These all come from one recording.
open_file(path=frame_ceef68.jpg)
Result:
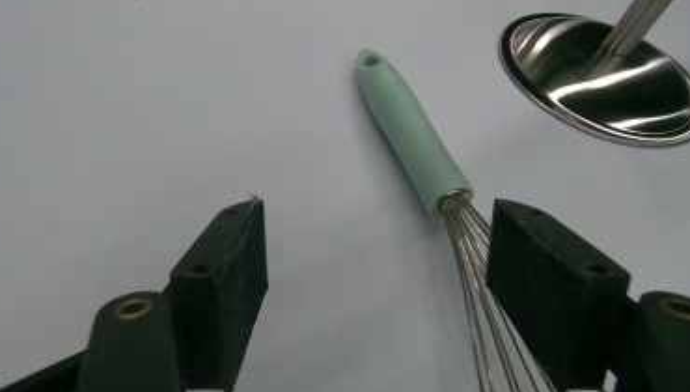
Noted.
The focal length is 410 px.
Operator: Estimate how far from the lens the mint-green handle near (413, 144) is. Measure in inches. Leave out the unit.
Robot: 7.9
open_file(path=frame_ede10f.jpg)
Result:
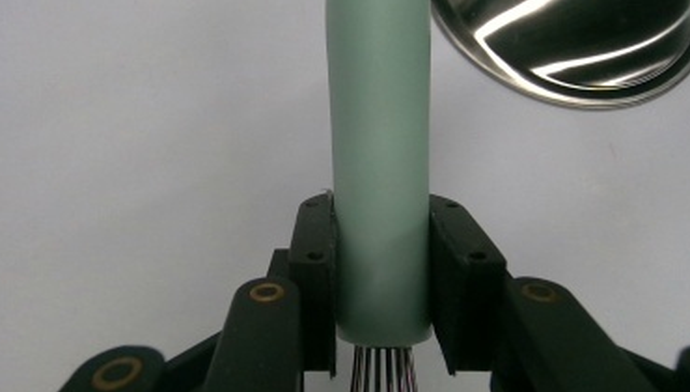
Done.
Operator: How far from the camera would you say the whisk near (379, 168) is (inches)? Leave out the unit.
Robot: 3.3
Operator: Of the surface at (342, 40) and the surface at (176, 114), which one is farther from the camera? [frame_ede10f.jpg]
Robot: surface at (176, 114)
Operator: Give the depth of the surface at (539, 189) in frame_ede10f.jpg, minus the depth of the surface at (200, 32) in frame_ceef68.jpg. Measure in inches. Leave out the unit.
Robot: -3.8
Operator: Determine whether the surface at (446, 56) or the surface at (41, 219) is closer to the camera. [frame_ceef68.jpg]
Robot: surface at (41, 219)
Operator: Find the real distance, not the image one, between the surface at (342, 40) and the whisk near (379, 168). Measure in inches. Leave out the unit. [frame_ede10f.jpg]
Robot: 1.1
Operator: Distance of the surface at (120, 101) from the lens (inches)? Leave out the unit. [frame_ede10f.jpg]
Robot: 6.5
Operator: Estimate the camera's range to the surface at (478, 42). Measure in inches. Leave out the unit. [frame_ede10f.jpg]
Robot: 7.4
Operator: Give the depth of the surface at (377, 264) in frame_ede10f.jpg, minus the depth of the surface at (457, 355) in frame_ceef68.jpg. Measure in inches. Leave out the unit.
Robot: -2.9
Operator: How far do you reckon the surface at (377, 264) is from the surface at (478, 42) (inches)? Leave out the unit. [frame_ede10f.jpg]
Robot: 5.6
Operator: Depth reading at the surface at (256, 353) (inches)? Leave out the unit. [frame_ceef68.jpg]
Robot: 6.0
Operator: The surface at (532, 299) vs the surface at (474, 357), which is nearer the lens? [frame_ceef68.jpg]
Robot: surface at (532, 299)
